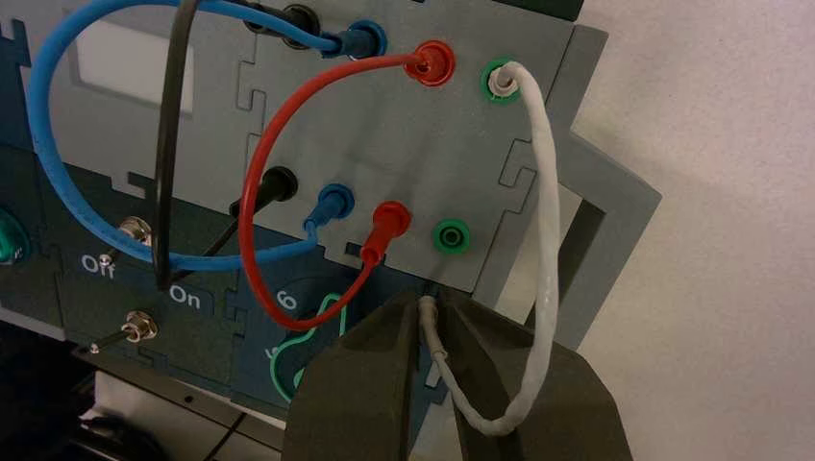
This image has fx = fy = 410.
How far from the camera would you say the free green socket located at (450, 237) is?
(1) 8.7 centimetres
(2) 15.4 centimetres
2
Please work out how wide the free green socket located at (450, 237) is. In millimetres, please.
13 millimetres
